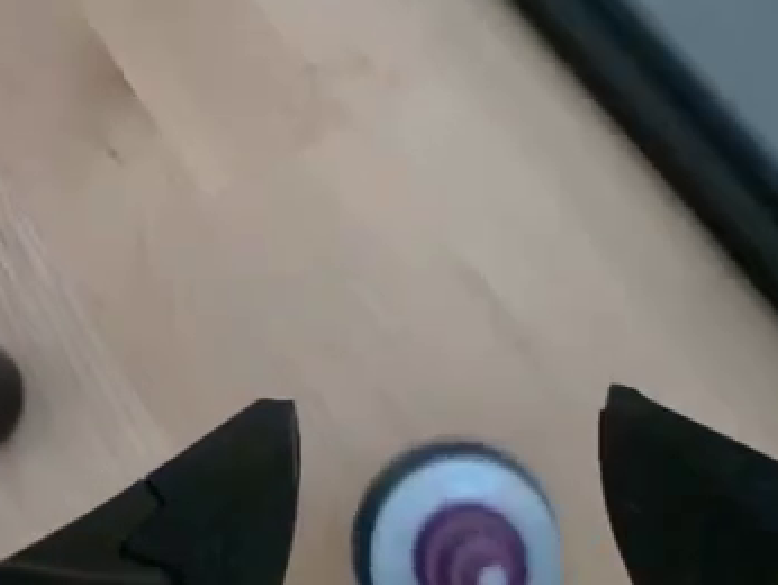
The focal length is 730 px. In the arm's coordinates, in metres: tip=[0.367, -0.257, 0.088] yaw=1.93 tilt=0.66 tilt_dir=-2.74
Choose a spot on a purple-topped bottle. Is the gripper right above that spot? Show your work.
Purple-topped bottle: pixel (459, 554)
Where the gripper would land: (429, 458)
Gap right in the picture ≈ 0.000 m
Gap up in the picture ≈ -0.019 m
Picture right, in the arm's axes = (cos(yaw), sin(yaw)) = (cos(1.93), sin(1.93)) = (-0.352, 0.936)
Picture up, in the arm's axes = (-sin(yaw), cos(yaw)) = (-0.936, -0.352)
Move = gap right × picture right + gap up × picture up = 0.000 × (-0.352, 0.936) + (-0.019) × (-0.936, -0.352) = (0.018, 0.007) m
New position = tip + move = (0.367, -0.257) + (0.018, 0.007) = (0.385, -0.250) m
Distance to move = √(0.018² + 0.007²) = 0.019 m
Lined up (within 0.02 m)? 0.019 < 0.02, so yes
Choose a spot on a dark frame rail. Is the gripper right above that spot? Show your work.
Dark frame rail: pixel (713, 176)
Where the gripper would land: (429, 458)
Gap right in the picture ≈ 0.079 m
Gap up in the picture ≈ 0.075 m
Picture right, in the arm's axes = (cos(yaw), sin(yaw)) = (cos(1.93), sin(1.93)) = (-0.352, 0.936)
Picture up, in the arm's axes = (-sin(yaw), cos(yaw)) = (-0.936, -0.352)
Move = gap right × picture right + gap up × picture up = 0.079 × (-0.352, 0.936) + 0.075 × (-0.936, -0.352) = (-0.098, 0.048) m
New position = tip + move = (0.367, -0.257) + (-0.098, 0.048) = (0.269, -0.209) m
Distance to move = √((-0.098)² + 0.048²) = 0.109 m
Lined up (within 0.02 m)? 0.109 ≥ 0.02, so no
